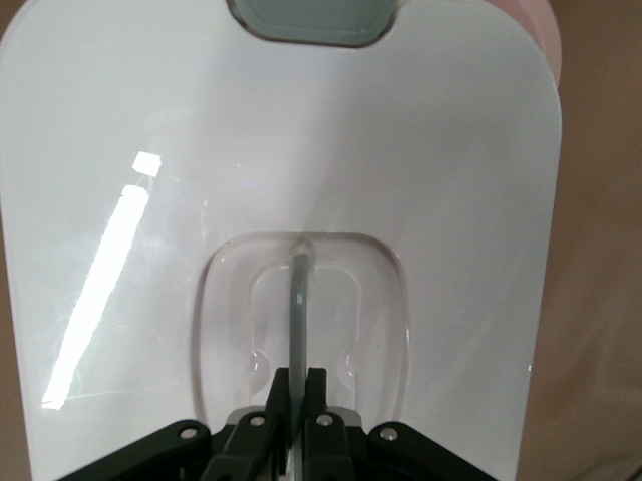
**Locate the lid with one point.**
(x=452, y=179)

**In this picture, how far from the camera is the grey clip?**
about 169 mm

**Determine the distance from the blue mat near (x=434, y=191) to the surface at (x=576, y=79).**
I can't tell, because I don't see any blue mat.

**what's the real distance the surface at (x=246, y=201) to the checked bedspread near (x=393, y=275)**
No checked bedspread in view, so I can't say.

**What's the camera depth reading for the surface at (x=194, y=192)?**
about 187 mm

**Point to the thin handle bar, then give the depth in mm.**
(x=298, y=311), 167 mm

